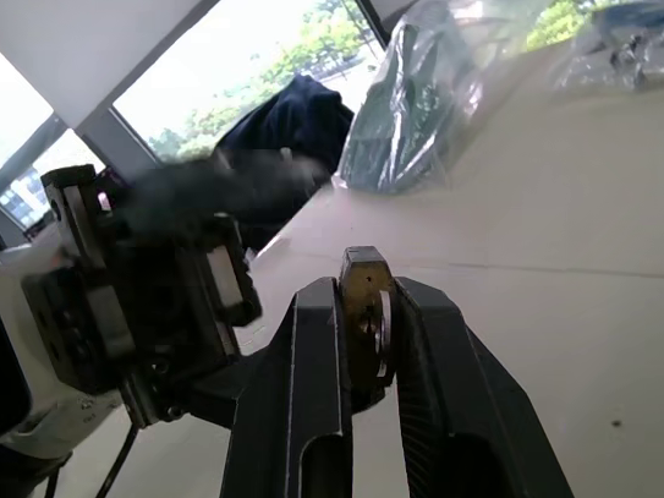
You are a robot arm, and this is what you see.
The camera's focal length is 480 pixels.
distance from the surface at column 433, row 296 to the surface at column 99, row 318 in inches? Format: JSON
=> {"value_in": 3.6}
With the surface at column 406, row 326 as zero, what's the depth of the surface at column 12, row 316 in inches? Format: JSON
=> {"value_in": 1.8}
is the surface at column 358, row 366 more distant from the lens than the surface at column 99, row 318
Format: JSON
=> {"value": false}
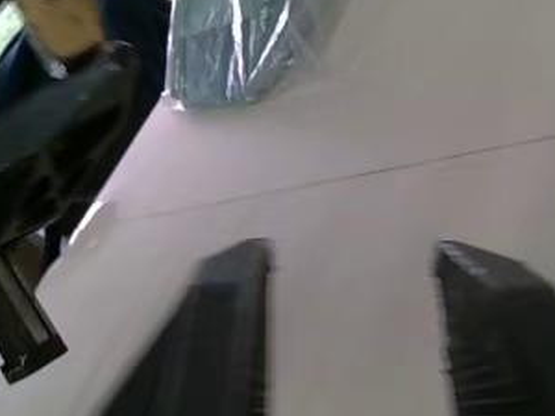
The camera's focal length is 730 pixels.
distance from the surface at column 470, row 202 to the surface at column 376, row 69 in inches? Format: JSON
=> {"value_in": 6.4}
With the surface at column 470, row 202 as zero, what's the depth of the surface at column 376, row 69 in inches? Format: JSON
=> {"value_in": 5.5}
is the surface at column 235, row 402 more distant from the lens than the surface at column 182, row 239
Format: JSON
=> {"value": false}
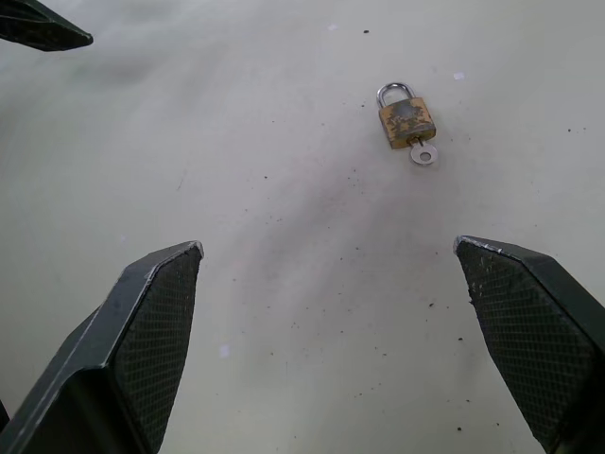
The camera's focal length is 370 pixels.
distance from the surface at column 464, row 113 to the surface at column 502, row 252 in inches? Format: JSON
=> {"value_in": 4.9}
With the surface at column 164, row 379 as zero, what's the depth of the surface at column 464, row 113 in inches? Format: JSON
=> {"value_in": 4.4}
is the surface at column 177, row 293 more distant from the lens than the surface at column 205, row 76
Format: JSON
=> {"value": false}
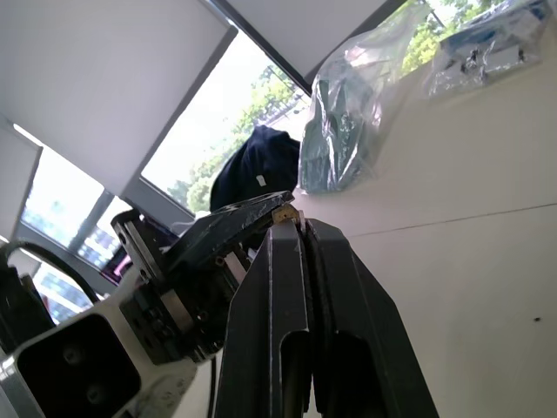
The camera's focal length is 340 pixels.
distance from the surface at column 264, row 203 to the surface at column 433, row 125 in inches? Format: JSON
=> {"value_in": 15.4}
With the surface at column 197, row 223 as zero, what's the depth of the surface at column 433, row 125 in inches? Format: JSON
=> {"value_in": 11.4}
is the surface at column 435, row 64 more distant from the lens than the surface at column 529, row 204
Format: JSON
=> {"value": true}
